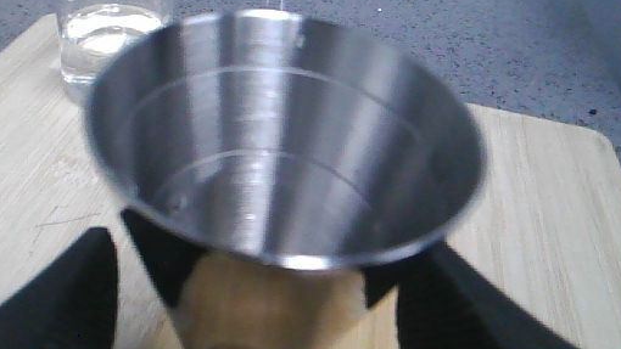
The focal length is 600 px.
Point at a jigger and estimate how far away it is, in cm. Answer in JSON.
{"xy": [285, 158], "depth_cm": 10.3}
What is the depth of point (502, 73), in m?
0.353
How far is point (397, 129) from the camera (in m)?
0.091
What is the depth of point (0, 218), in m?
0.201
